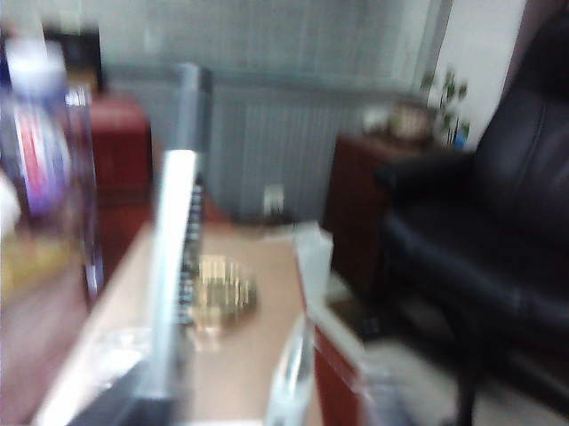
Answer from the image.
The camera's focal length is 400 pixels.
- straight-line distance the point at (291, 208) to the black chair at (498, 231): 0.78 m
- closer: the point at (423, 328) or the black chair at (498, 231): the black chair at (498, 231)
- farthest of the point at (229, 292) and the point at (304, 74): the point at (304, 74)
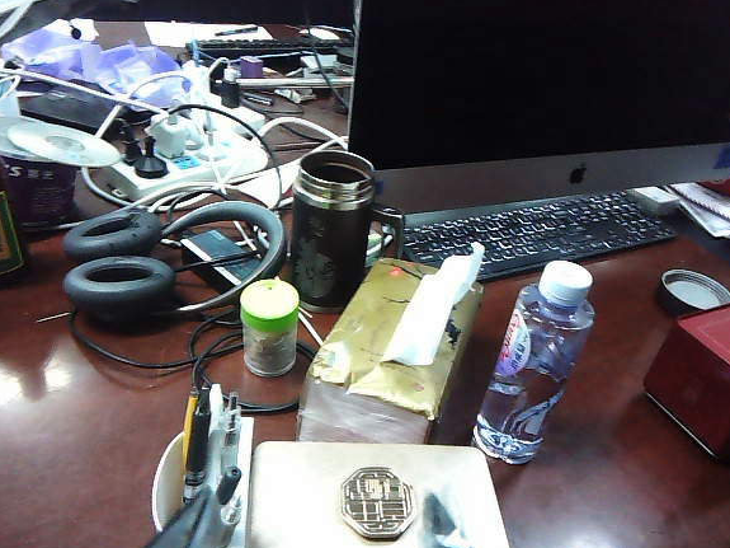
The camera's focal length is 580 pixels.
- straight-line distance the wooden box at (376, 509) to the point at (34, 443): 0.29 m
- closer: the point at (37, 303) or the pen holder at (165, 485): the pen holder at (165, 485)
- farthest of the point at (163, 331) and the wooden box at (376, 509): the point at (163, 331)
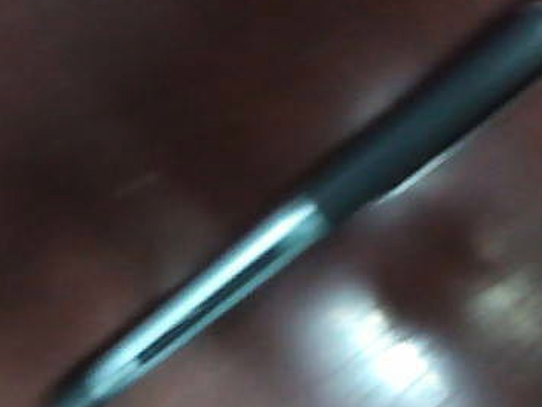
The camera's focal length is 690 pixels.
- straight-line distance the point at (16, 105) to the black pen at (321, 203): 0.07 m
